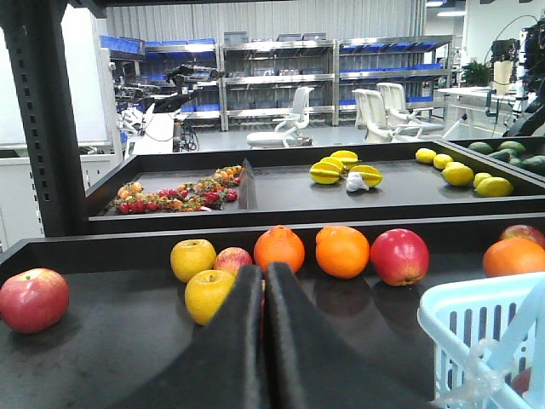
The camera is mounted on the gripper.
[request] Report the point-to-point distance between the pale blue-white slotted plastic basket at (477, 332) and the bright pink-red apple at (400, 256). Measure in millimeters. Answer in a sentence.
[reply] The distance separating the pale blue-white slotted plastic basket at (477, 332) and the bright pink-red apple at (400, 256) is roughly 262 mm.
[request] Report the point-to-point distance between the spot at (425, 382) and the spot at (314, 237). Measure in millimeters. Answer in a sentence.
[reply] The distance separating the spot at (425, 382) and the spot at (314, 237) is roughly 347 mm.
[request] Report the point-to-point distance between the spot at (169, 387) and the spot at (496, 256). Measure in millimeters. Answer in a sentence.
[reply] The distance separating the spot at (169, 387) and the spot at (496, 256) is roughly 726 mm.
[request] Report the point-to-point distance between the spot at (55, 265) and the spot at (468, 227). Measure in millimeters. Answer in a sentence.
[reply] The distance separating the spot at (55, 265) and the spot at (468, 227) is roughly 789 mm.
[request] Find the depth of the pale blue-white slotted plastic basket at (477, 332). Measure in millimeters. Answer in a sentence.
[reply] From the viewpoint of this photo, the pale blue-white slotted plastic basket at (477, 332) is 423 mm away.
